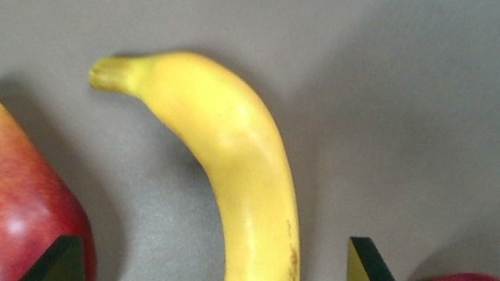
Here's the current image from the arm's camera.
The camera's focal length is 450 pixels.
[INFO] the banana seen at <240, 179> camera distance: 18.5 cm
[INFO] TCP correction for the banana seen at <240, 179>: Right by 0.9 cm; up by 2.4 cm
